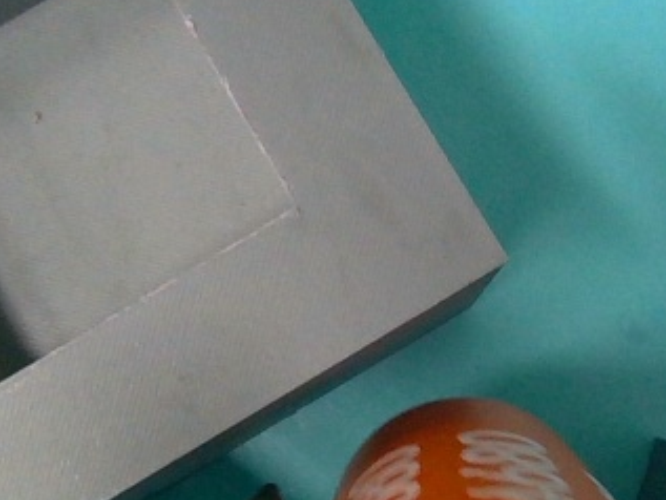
Report the depth value at the surface at (343, 164).
Answer:
103 millimeters
Report the depth value at the surface at (477, 326).
Answer:
174 millimeters
Report the depth value at the surface at (358, 223).
Answer:
102 millimeters
